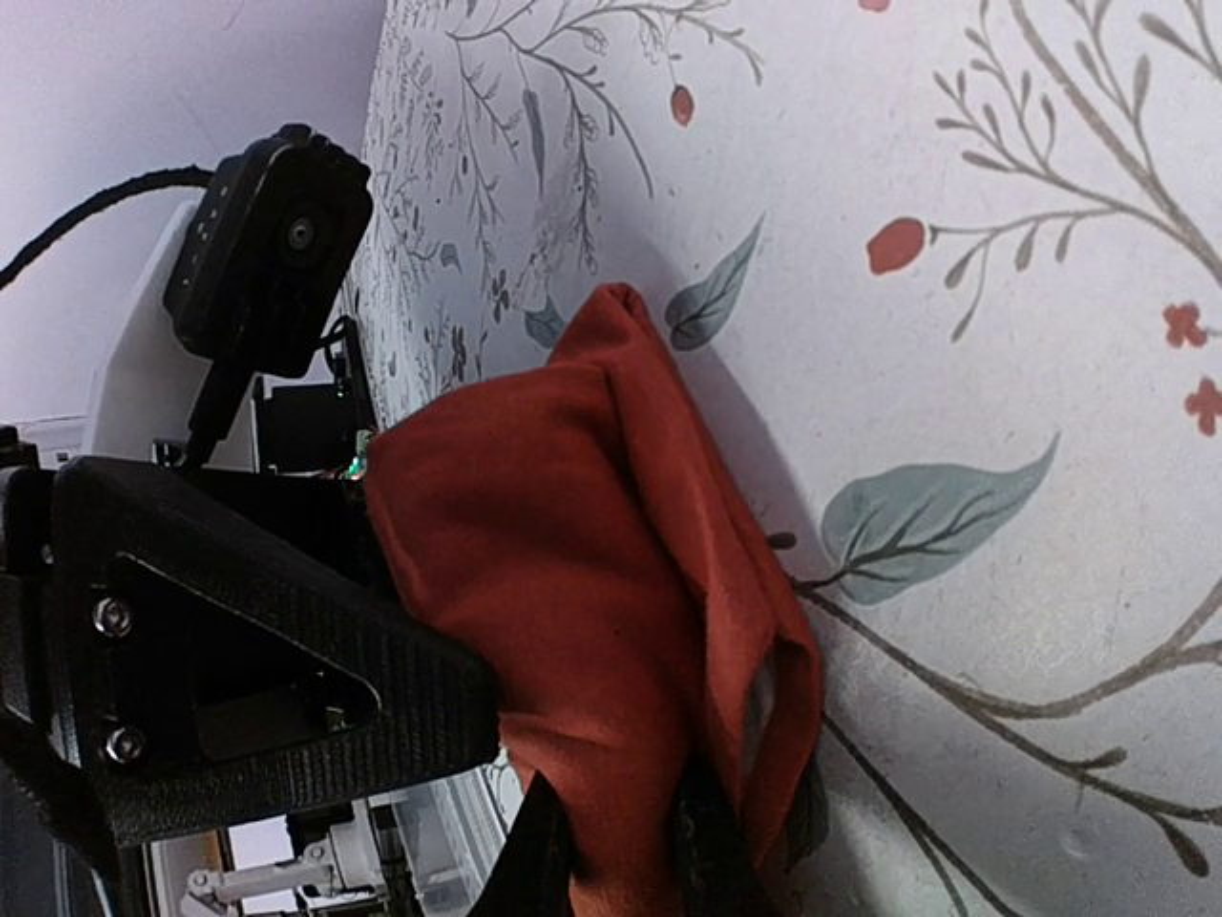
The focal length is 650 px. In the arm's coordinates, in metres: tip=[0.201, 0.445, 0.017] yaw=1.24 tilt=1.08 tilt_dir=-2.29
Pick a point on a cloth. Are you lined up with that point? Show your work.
Cloth: pixel (566, 526)
Spot straight below the gripper: (701, 758)
Error right in the image ≈ -0.009 m
Error up in the image ≈ 0.041 m
Image right, in the arm's axes = (cos(yaw), sin(yaw)) = (cos(1.24), sin(1.24)) = (0.325, 0.946)
Image up, in the arm's axes = (-sin(yaw), cos(yaw)) = (-0.946, 0.325)
Move = error right × image right + error up × image up = -0.009 × (0.325, 0.946) + 0.041 × (-0.946, 0.325) = (-0.042, 0.005) m
Target = tip + move = (0.201, 0.445) + (-0.042, 0.005) = (0.159, 0.450) m
Length of the move = √((-0.042)² + 0.005²) = 0.042 m
Lined up (within 0.02 m)? 0.042 ≥ 0.02, so no
